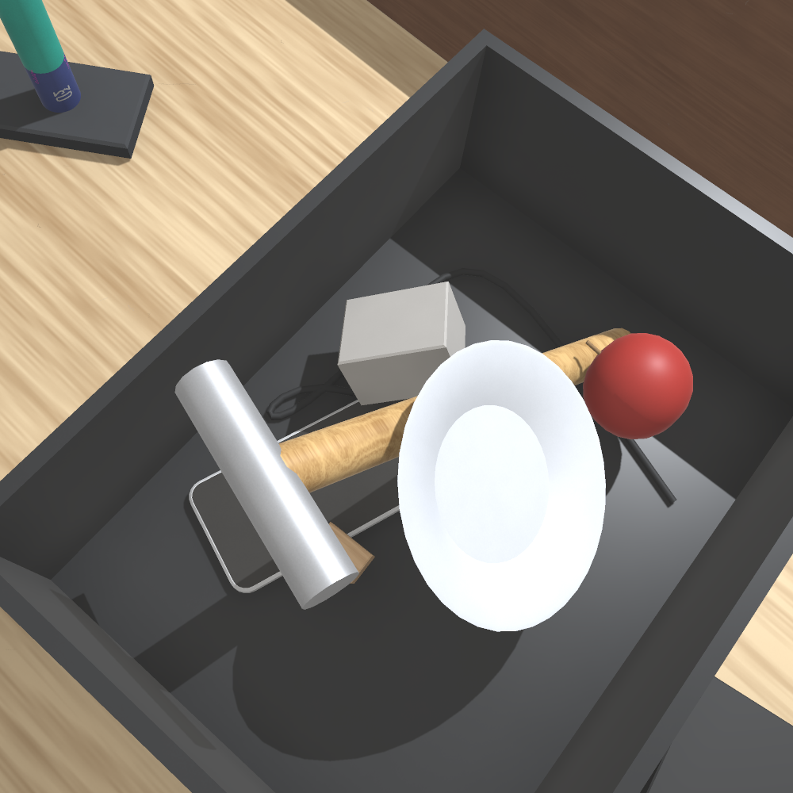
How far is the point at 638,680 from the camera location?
16.79 inches

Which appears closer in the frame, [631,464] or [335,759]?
[335,759]

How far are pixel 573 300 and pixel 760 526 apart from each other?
0.653 ft

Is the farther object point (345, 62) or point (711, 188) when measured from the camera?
point (345, 62)

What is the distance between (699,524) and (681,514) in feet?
0.039

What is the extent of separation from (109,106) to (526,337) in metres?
0.332

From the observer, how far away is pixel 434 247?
1.868ft

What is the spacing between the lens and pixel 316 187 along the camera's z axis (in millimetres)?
442

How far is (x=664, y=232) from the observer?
501 millimetres

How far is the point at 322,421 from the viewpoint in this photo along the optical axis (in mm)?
510

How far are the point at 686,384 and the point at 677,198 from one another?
0.354ft

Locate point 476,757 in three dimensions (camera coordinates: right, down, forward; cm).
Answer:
(4.4, 19.9, 45.5)

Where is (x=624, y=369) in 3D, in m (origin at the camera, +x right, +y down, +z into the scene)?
(0.125, -0.015, 0.452)

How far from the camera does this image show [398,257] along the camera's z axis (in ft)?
1.852

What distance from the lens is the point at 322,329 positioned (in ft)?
1.777

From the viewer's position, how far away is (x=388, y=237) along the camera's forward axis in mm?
567

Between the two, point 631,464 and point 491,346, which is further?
point 631,464
